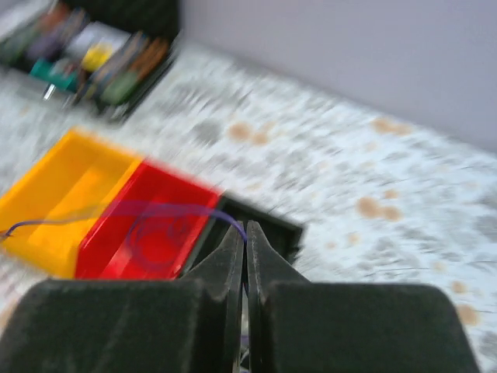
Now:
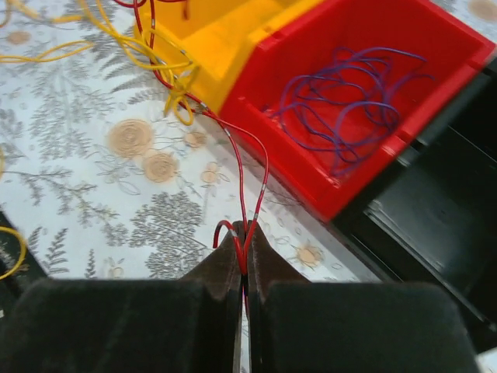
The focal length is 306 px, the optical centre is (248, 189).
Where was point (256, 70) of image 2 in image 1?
[86, 253]
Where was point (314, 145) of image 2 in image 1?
[147, 270]
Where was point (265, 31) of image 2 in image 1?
[84, 230]
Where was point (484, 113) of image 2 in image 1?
[238, 217]
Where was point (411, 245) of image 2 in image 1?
hidden
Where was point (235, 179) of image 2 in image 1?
hidden
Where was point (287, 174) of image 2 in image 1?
hidden
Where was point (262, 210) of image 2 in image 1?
hidden
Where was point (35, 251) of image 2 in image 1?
out of view
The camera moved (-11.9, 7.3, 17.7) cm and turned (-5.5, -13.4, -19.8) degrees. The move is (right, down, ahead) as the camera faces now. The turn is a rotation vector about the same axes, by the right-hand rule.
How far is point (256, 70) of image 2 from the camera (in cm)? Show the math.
Match in image 1: (86, 253)
Lens distortion: small
Corrected for the turn = (86, 253) rotated by (5.5, 13.4, 19.8) degrees = (163, 178)
Disparity in y = 178 - 70 = 108 px
Pixels from centre = 178 - 189 = -11 px
Depth = (focal length · move down - pixels from centre · move ahead) / disparity = (306 · 7.3 - (-11) · 17.7) / 108 = (2233.8 - (-194.7)) / 108 = 2428.5 / 108 = 22.5 cm
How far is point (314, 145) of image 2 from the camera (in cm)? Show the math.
Match in image 1: (147, 270)
Lens distortion: small
Corrected for the turn = (147, 270) rotated by (5.5, 13.4, 19.8) degrees = (207, 212)
Disparity in x = 207 - 314 = -107 px
Pixels from centre = 207 - 248 = -41 px
Depth = (focal length · move right - pixels from centre · move ahead) / disparity = (306 · (-11.9) - (-41) · 17.7) / (-107) = (-3641.4 - (-725.7)) / (-107) = -2915.7 / (-107) = 27.2 cm
